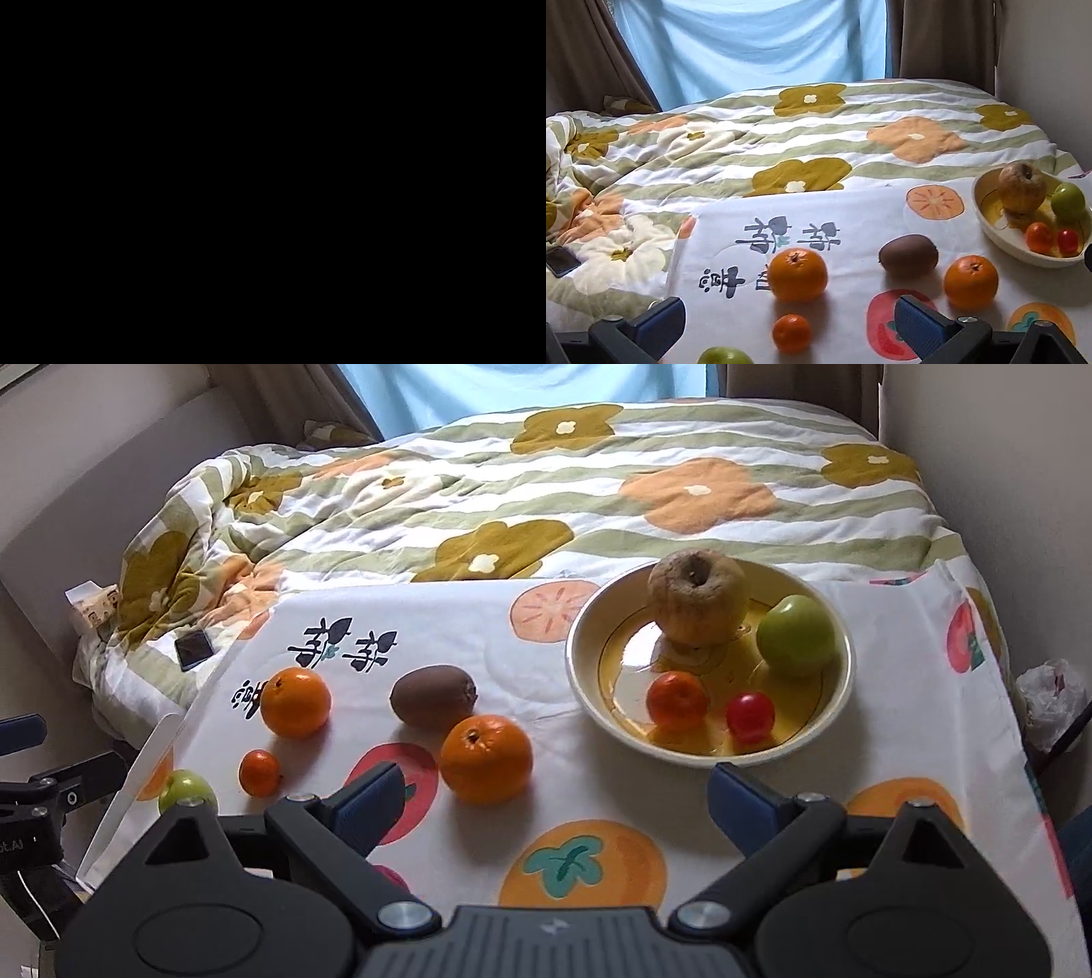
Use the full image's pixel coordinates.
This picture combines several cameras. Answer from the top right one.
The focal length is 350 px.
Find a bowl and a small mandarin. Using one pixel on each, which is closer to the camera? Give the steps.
Bowl: at (990, 233), depth ~ 36.2 cm
Small mandarin: at (791, 333), depth ~ 30.3 cm
Compare the depths: 30.3 < 36.2
Closer to the camera: small mandarin
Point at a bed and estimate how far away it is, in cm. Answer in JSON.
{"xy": [841, 132], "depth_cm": 104.2}
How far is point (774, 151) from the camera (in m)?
1.035
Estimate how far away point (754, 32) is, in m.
1.492
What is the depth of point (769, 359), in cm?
31.3
